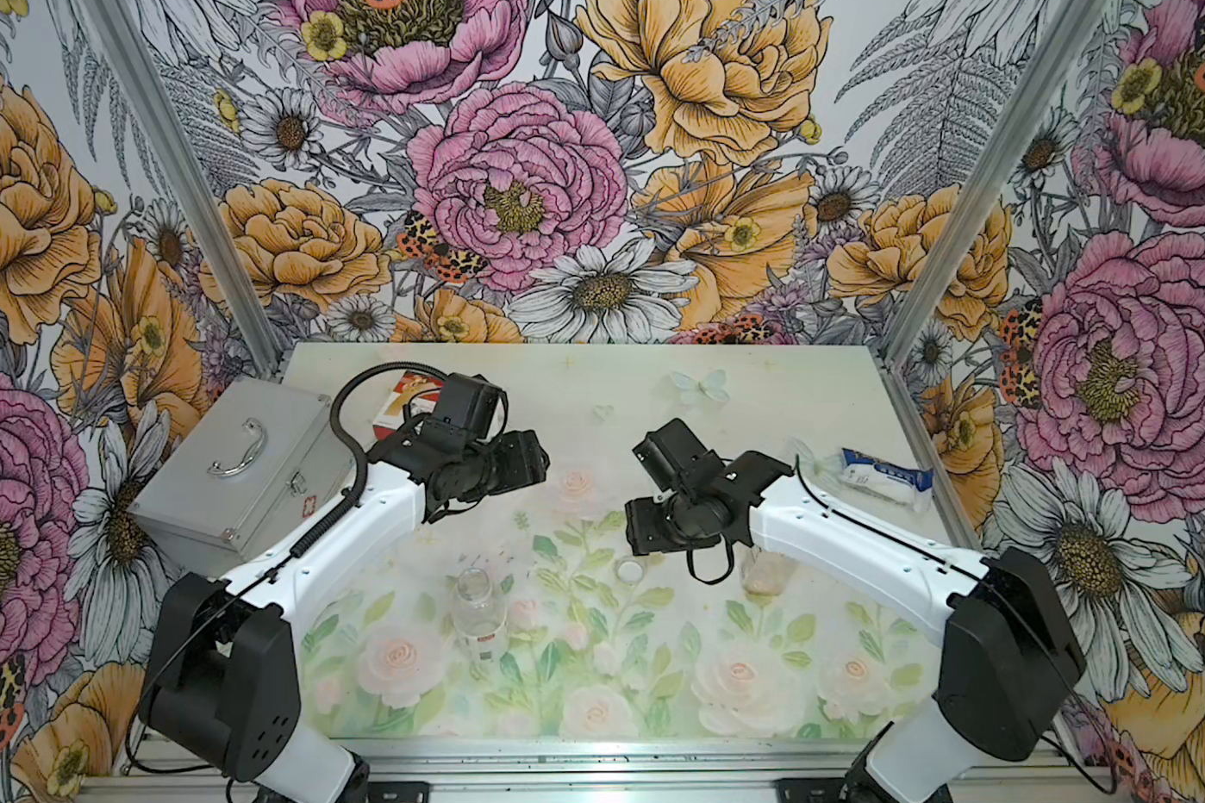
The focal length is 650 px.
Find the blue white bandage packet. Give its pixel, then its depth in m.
(856, 467), 1.041 m
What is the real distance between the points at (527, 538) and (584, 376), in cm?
37.8
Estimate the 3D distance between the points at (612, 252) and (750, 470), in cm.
59.0
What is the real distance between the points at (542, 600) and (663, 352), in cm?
56.2
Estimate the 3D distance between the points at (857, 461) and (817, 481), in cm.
6.9
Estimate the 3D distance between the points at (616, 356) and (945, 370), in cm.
57.3
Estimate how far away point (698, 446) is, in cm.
68.6
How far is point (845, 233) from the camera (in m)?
1.086
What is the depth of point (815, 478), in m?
1.070
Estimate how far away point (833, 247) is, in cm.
110.5
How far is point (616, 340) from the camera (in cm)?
127.2
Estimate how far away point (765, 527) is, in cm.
58.3
